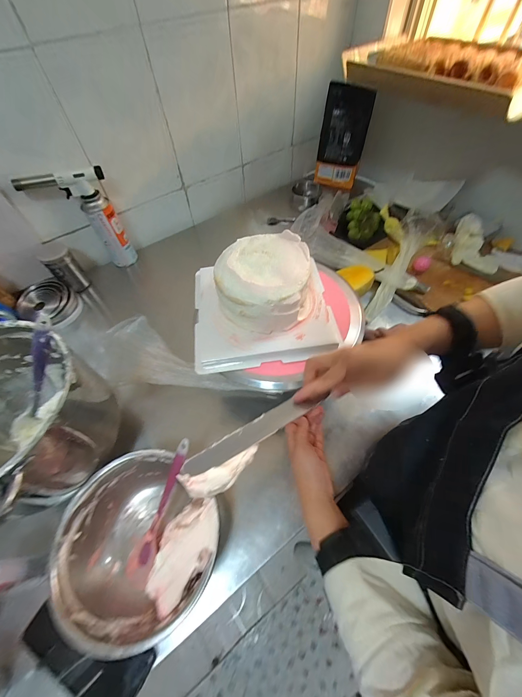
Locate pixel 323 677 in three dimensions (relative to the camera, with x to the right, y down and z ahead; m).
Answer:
(0.194, 1.010, 0.846)

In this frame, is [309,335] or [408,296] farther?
[408,296]

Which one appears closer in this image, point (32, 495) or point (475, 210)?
point (32, 495)

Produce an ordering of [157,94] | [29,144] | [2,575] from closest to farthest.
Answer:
[2,575] → [29,144] → [157,94]

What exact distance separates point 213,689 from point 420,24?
2.07 meters

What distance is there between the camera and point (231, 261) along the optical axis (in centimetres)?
41.1

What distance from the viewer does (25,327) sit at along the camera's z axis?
0.38 meters

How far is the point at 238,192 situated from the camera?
2.714 ft

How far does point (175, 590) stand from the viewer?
0.34 m

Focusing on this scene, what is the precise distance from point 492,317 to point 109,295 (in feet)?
2.81

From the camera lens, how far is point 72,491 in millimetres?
386

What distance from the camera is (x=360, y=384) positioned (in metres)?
0.33

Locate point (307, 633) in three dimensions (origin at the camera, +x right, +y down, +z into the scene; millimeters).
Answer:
(153, 939, 908)

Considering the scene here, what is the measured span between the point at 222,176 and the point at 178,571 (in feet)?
2.89

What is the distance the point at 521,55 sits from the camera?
582 millimetres

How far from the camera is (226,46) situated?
0.59m

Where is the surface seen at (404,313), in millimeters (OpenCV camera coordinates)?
(324, -80, 623)

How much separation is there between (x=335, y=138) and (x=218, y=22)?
1.320 feet

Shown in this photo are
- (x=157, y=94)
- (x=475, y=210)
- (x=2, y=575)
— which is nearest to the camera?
(x=2, y=575)

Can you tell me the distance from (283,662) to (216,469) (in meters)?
1.08

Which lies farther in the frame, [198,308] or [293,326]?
[198,308]

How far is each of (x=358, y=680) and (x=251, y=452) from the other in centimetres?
21.6

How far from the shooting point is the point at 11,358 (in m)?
0.43
